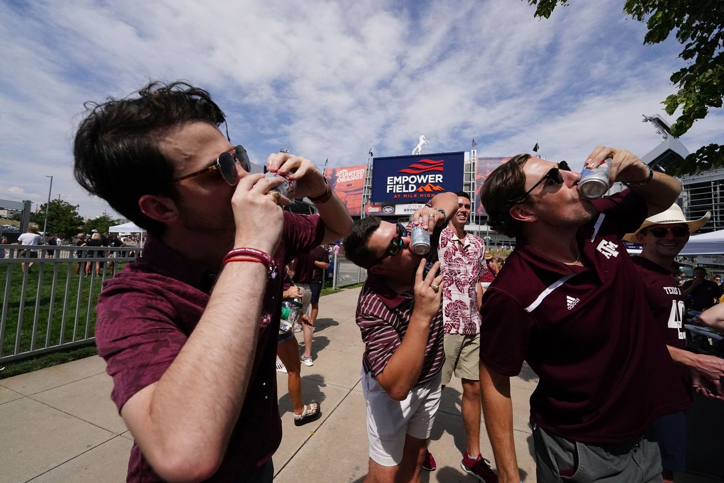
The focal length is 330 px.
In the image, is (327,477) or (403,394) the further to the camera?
(327,477)

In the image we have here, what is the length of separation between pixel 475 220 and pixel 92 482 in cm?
4125

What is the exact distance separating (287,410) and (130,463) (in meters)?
2.81

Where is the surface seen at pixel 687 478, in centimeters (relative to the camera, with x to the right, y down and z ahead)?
(288, 209, 288)

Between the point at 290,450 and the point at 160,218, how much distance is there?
2.72 m

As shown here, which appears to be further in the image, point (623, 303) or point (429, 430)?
point (429, 430)

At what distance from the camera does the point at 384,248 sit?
206cm

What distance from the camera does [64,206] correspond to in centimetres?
4650

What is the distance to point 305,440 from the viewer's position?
10.5 feet

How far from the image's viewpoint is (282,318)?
8.69ft

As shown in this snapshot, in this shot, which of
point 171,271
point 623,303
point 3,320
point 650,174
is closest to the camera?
point 171,271

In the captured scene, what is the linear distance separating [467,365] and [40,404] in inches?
175

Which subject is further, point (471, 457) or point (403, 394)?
point (471, 457)

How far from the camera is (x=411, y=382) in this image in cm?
166

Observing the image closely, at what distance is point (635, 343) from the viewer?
1.56 meters

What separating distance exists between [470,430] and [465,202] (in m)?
2.53

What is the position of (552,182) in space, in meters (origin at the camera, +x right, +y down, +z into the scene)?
(1.05, -0.32, 1.79)

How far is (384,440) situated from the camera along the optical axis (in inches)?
77.9

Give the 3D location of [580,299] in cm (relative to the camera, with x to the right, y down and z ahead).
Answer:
(105, 28, 156)

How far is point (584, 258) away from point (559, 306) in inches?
14.8

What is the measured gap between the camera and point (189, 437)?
72 centimetres

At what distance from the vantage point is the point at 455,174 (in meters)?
22.6

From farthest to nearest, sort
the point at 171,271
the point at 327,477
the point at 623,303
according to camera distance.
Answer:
the point at 327,477 > the point at 623,303 > the point at 171,271
